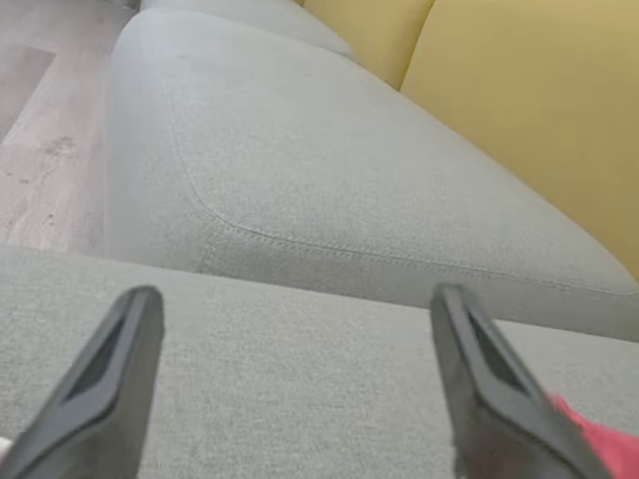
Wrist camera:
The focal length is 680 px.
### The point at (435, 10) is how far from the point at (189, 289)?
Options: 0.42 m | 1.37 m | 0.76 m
1.37 m

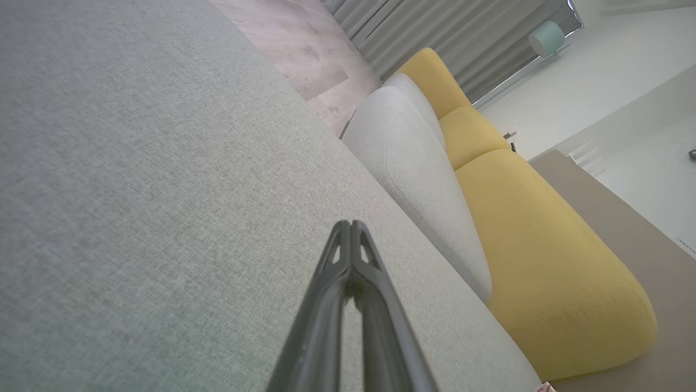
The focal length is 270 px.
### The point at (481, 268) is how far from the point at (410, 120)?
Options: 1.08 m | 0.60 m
0.60 m

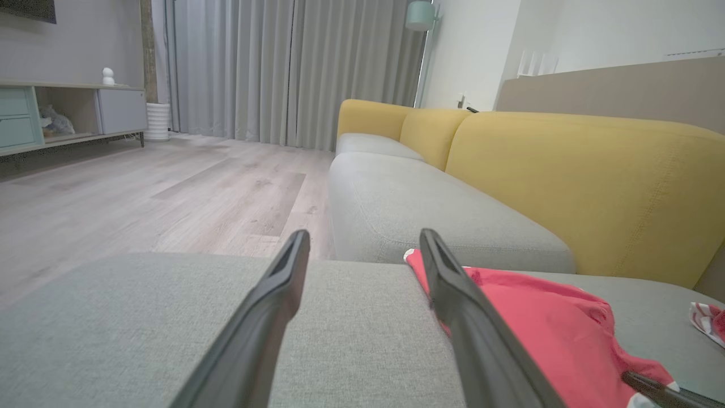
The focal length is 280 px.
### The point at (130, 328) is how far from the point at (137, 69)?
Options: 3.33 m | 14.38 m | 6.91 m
3.33 m

